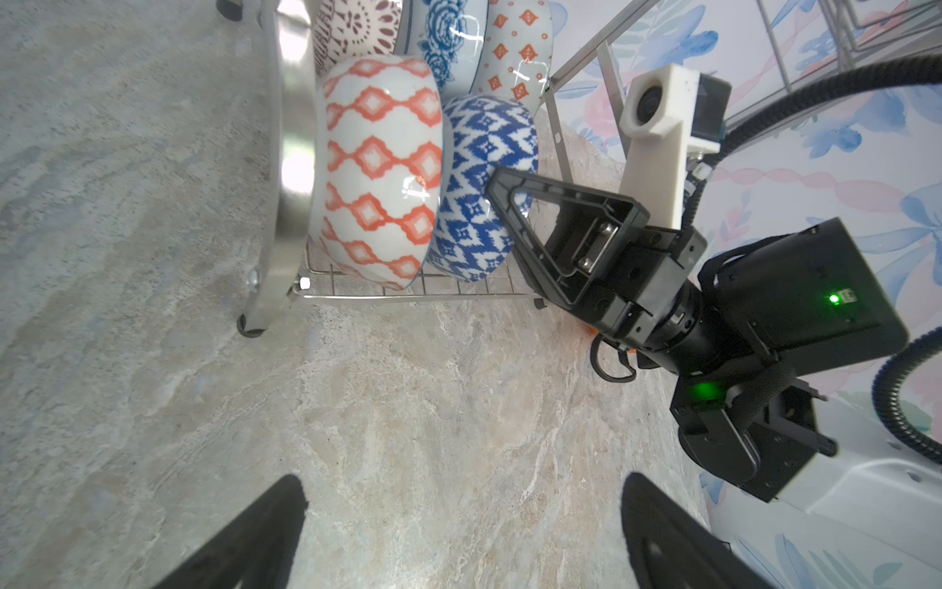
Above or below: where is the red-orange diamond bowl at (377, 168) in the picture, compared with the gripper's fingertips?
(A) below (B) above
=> B
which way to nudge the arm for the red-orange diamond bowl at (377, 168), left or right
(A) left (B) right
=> A
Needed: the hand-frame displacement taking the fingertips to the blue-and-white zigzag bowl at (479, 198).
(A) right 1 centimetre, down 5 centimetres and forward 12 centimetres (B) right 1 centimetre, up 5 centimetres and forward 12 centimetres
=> B
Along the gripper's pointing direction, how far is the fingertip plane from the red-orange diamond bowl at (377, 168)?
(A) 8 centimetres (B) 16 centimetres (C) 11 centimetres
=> A
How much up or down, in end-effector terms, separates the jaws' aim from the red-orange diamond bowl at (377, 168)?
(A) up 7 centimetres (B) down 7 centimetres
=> A
